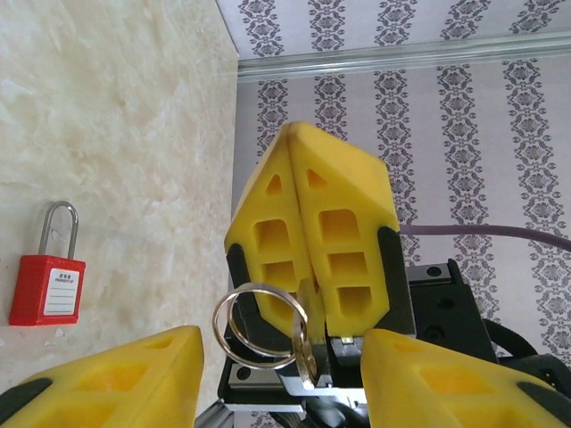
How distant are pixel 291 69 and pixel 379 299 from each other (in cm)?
79.5

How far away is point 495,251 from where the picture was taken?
672 millimetres

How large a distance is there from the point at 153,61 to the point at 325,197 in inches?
15.47

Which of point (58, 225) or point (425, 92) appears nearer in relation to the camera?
point (58, 225)

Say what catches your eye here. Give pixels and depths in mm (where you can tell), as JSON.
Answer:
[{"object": "brass key", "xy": [310, 342], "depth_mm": 109}, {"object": "steel ring", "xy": [260, 325]}]

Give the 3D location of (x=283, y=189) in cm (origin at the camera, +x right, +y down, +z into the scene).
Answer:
(0.1, -0.8, 9.8)

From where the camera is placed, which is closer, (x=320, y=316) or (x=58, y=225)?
(x=320, y=316)

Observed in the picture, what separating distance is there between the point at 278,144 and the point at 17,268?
222mm

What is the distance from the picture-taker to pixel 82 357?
0.282 metres

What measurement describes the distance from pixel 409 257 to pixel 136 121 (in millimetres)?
555

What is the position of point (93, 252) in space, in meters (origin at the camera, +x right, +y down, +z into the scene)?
(-0.160, 0.031, 0.299)

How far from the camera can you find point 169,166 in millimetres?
443

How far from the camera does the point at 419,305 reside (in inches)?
5.38

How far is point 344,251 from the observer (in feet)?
0.324

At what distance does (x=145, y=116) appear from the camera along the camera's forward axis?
391 mm

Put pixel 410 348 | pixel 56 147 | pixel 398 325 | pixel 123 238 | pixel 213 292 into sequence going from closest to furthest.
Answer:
1. pixel 410 348
2. pixel 398 325
3. pixel 56 147
4. pixel 123 238
5. pixel 213 292

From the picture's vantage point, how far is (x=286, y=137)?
0.311 ft

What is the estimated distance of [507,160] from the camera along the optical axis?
70.4cm
